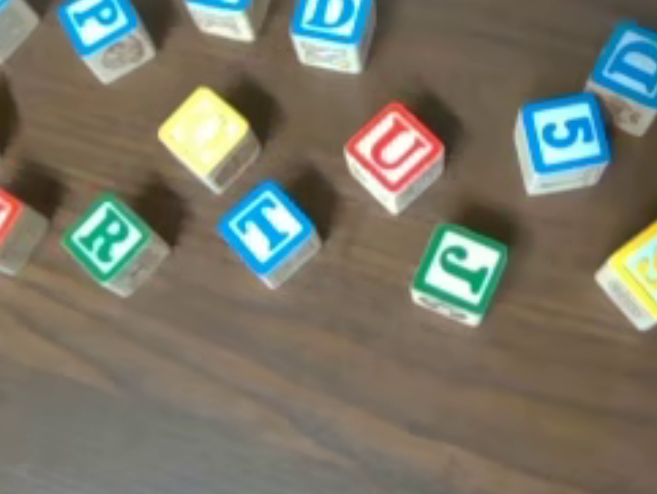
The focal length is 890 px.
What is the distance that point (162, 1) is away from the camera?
42.4cm

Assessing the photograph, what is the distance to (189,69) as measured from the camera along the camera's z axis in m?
0.414

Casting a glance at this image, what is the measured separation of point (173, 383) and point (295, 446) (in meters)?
0.060

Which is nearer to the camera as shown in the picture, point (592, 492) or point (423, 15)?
point (592, 492)

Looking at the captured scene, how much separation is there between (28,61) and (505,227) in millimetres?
240

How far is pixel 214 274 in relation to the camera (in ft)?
1.278

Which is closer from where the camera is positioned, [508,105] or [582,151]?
[582,151]

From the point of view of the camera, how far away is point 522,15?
40.2 cm

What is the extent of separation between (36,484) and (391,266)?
7.10 inches

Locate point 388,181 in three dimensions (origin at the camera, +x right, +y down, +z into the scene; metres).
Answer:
(0.024, -0.026, 0.359)

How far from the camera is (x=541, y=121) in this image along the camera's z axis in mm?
357

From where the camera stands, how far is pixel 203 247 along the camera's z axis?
0.393 metres

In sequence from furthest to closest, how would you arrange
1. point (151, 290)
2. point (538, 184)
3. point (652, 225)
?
point (151, 290), point (538, 184), point (652, 225)

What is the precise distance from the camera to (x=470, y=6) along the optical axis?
0.405 m

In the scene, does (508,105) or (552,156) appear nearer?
(552,156)

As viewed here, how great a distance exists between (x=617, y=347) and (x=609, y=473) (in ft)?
0.163

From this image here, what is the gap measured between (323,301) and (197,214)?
2.75 inches

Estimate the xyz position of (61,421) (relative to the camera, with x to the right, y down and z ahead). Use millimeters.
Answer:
(-118, 77, 382)

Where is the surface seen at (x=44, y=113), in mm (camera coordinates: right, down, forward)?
(-136, -64, 417)

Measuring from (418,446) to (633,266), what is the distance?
0.110m

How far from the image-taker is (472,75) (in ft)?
1.304

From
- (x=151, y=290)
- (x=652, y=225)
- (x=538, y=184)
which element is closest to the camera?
(x=652, y=225)

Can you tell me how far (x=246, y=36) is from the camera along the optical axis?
40.9 centimetres
